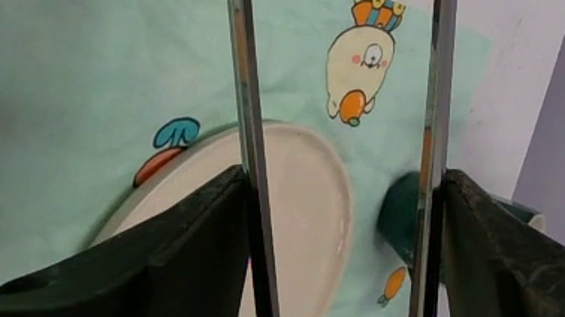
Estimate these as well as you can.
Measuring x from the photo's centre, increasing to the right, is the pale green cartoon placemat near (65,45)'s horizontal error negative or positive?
Negative

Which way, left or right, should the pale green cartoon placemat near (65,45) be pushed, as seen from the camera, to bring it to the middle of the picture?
Right

